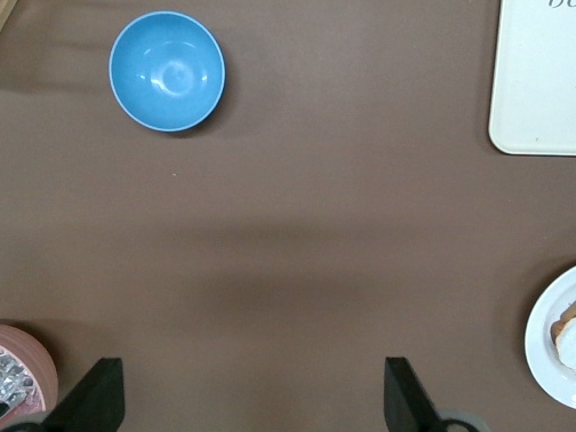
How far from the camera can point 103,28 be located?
54.0 centimetres

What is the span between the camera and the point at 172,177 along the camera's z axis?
1.894ft

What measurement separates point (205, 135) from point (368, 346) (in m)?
0.36

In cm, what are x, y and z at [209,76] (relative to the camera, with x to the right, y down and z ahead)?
(-9.6, -17.1, 53.4)

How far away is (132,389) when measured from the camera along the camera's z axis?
0.64m

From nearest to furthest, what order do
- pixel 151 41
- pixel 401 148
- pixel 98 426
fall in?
1. pixel 98 426
2. pixel 151 41
3. pixel 401 148

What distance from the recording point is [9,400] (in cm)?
60.2

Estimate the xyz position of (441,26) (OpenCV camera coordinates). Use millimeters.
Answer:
(190, -234, 537)

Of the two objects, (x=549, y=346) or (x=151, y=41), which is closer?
(x=151, y=41)

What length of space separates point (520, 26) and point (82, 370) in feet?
2.44

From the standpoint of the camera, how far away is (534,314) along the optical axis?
58.8 cm

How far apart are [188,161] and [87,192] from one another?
0.466 ft

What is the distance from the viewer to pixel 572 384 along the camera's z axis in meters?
0.60

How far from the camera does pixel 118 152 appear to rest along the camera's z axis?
0.57 meters

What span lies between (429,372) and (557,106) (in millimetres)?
392

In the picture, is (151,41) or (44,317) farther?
(44,317)

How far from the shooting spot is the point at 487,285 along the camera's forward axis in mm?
603

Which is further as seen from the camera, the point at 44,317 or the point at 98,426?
the point at 44,317

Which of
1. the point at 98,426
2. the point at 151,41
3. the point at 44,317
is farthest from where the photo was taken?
the point at 44,317

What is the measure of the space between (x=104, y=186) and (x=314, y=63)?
0.32 meters

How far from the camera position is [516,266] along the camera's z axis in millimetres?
598

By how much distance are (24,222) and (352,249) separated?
17.46 inches

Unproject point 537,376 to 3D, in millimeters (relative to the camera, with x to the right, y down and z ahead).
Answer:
(333, 214, 598)
